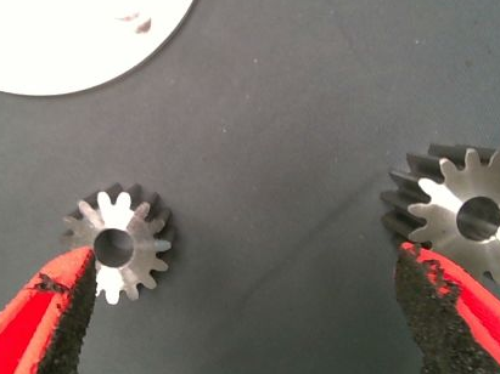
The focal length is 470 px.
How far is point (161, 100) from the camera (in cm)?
19.2
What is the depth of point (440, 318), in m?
0.078
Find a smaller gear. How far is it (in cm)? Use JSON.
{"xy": [119, 228], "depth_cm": 17.5}
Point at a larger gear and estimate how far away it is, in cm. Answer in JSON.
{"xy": [462, 203], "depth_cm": 16.0}
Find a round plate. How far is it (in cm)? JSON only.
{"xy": [62, 34], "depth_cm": 18.6}
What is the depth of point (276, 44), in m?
0.191
